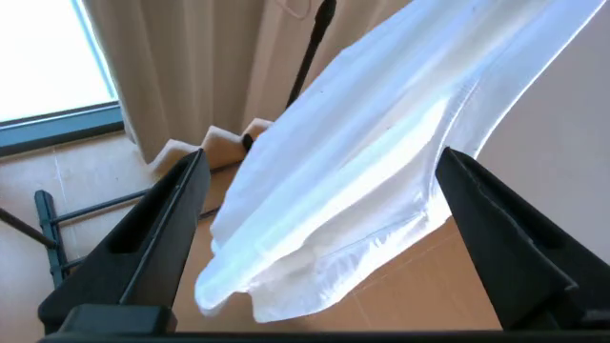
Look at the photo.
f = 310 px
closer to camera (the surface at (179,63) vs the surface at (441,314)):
surface at (179,63)
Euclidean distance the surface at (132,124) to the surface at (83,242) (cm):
48.2
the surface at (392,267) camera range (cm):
137.5
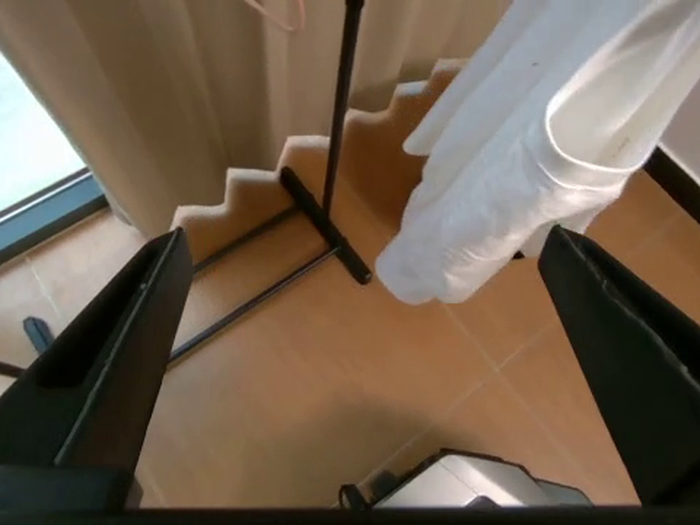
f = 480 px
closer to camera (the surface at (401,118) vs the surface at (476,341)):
surface at (476,341)
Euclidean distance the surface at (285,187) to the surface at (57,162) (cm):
60.2
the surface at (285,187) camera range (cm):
141.1
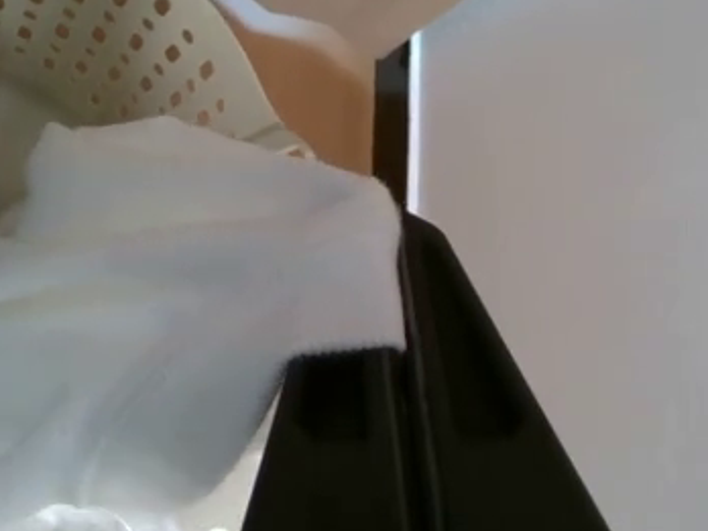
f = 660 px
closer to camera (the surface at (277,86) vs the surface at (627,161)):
surface at (627,161)
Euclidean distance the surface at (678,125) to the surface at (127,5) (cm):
56.8
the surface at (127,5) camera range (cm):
64.4
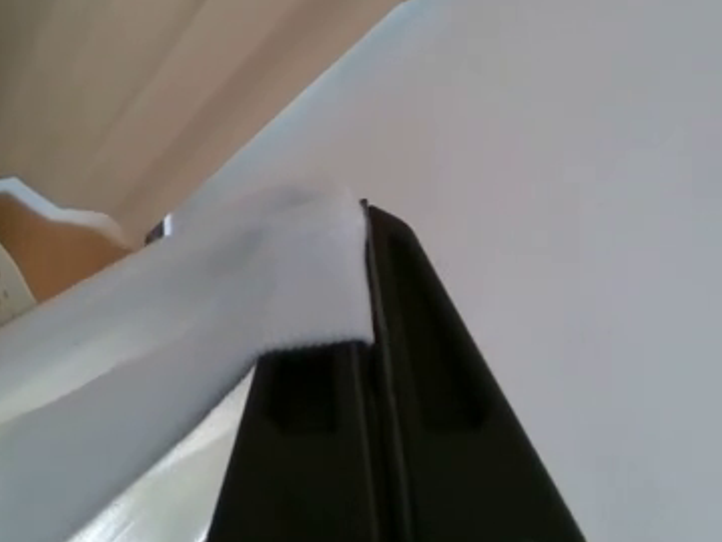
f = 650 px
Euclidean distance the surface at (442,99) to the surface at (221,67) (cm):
37.9
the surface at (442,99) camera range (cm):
93.8
